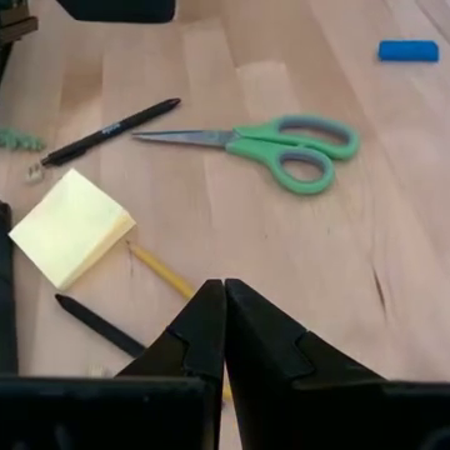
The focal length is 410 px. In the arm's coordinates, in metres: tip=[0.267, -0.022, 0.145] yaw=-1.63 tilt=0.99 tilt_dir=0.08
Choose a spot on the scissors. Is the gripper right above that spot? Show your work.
Scissors: pixel (268, 141)
Spot straight below the gripper: (261, 415)
Gap right in the image ≈ 0.029 m
Gap up in the image ≈ 0.203 m
Image right, in the arm's axes = (cos(yaw), sin(yaw)) = (cos(-1.63), sin(-1.63)) = (-0.059, -0.998)
Image up, in the arm's axes = (-sin(yaw), cos(yaw)) = (0.998, -0.059)
Move = gap right × image right + gap up × image up = 0.029 × (-0.059, -0.998) + 0.203 × (0.998, -0.059) = (0.201, -0.041) m
New position = tip + move = (0.267, -0.022) + (0.201, -0.041) = (0.468, -0.063) m
Length of the move = √(0.201² + (-0.041)²) = 0.205 m
Lined up (within 0.02 m)? 0.205 ≥ 0.02, so no
